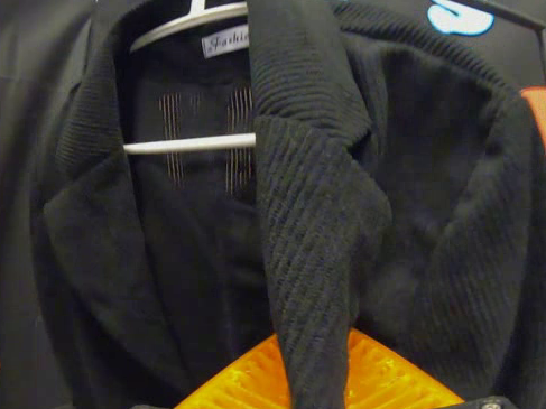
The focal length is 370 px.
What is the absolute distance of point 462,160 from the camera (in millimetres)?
142

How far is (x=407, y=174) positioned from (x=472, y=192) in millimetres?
36

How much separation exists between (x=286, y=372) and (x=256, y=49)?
0.485ft

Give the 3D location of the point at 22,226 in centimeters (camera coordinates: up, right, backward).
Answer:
(-10.4, -72.3, -86.2)

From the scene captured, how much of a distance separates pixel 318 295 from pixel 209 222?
0.129m

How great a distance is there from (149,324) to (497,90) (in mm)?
264

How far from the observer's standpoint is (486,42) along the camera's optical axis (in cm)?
67.8

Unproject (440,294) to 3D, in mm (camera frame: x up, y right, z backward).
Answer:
(-45, 68, -136)

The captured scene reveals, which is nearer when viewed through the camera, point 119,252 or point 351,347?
point 351,347

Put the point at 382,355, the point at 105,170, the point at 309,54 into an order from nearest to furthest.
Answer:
the point at 382,355, the point at 309,54, the point at 105,170

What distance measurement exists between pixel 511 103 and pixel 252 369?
6.03 inches

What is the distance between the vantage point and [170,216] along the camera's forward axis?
0.233 metres

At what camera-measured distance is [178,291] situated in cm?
23.8

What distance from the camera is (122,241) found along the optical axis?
231 millimetres

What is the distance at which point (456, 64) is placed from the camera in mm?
136

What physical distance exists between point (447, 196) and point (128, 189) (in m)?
0.196

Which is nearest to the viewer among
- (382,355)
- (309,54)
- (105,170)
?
(382,355)

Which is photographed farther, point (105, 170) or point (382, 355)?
point (105, 170)

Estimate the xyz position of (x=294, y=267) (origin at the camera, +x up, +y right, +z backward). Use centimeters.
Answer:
(-2.4, 0.7, -11.9)

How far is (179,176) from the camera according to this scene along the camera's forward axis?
0.232 m

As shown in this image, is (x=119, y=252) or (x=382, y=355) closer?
(x=382, y=355)

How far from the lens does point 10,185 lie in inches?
32.30

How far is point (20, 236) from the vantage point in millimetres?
853
